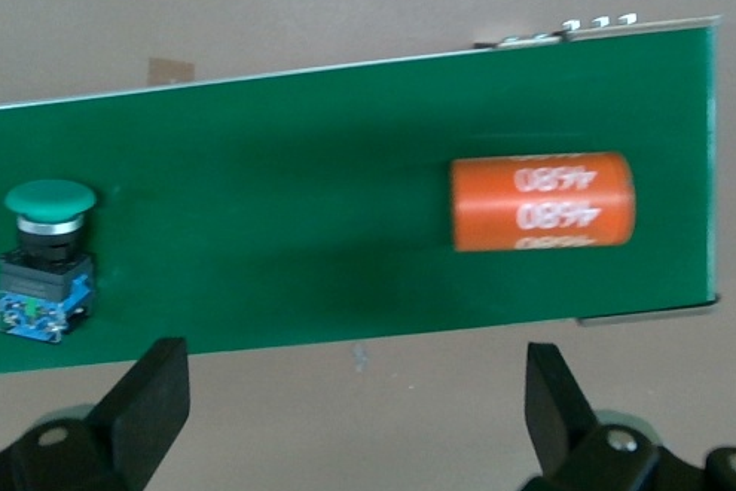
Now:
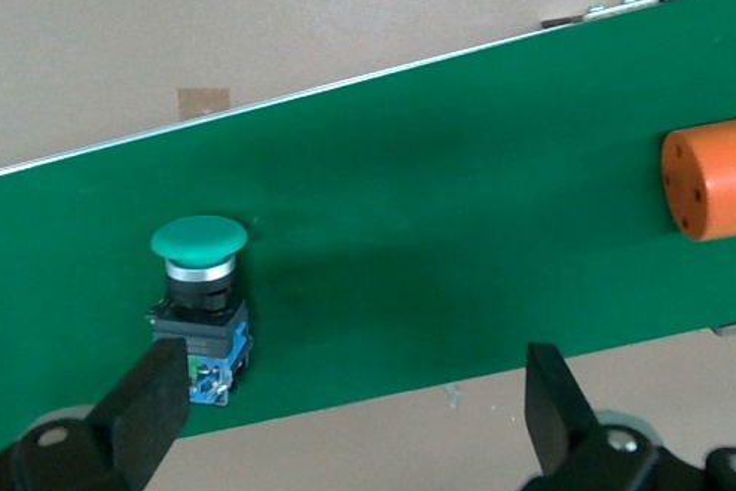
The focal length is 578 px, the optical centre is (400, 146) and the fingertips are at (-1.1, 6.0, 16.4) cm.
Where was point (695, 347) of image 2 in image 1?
[562, 334]
